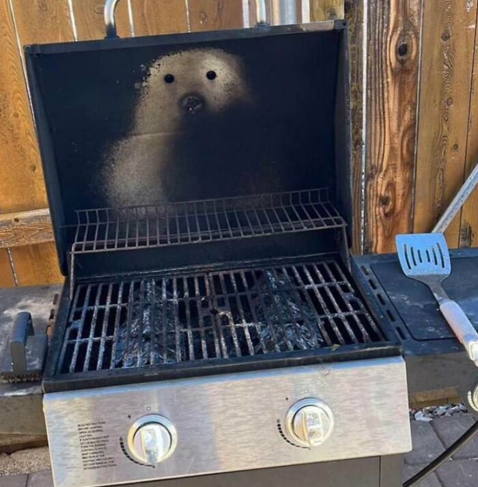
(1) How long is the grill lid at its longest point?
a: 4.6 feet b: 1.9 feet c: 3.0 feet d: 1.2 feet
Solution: b
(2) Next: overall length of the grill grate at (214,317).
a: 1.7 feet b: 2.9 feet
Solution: a
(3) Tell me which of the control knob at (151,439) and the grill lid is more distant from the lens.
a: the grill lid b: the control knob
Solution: a
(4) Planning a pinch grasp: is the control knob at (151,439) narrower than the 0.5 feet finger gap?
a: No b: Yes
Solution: b
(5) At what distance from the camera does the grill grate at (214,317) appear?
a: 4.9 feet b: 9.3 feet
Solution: a
